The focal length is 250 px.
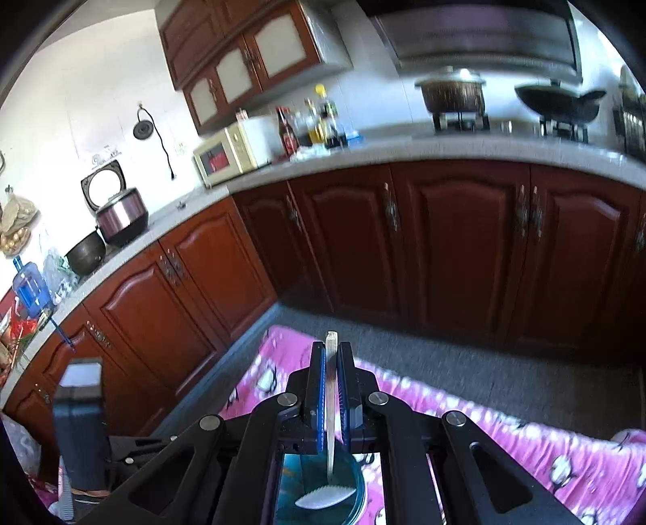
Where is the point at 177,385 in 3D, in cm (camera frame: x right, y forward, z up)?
(-71.4, 98.6, -47.2)

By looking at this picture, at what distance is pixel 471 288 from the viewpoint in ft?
2.384

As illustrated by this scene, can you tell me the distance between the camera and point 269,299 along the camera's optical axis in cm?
140.6

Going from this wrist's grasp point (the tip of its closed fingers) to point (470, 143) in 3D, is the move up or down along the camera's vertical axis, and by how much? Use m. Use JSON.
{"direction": "up", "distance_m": 0.383}

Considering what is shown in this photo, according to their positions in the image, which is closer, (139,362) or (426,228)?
(426,228)

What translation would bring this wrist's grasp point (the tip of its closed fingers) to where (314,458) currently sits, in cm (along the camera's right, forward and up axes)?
(-1.2, 8.3, -13.8)

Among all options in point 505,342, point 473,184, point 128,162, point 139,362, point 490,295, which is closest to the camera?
point 473,184

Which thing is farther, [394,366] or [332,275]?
[332,275]

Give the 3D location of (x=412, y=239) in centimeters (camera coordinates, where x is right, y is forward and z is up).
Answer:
(27.6, 74.9, 15.3)

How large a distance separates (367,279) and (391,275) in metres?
0.114

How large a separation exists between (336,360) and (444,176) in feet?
2.086

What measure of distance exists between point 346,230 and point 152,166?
1.284m

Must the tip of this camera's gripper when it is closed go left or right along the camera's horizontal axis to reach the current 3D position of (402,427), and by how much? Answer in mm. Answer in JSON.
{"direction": "right", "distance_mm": 23}

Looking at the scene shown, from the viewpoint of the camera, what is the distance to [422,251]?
2.483ft

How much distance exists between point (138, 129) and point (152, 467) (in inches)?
69.49

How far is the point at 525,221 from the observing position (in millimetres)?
488

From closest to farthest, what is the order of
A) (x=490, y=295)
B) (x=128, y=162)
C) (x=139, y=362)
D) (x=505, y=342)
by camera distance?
(x=490, y=295) → (x=505, y=342) → (x=139, y=362) → (x=128, y=162)

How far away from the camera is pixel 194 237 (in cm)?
98.2

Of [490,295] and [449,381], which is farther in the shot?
[449,381]

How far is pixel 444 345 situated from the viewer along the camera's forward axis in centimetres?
96.3

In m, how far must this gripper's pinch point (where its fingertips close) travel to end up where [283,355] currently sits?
0.308

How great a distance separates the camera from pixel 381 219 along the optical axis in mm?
768

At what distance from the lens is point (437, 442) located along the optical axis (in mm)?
64

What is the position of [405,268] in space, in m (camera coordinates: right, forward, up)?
(0.278, 0.836, 0.066)

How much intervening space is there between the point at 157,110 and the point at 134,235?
38.01 inches

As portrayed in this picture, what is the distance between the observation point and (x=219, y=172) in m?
1.275

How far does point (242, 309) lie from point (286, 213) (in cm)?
58.3
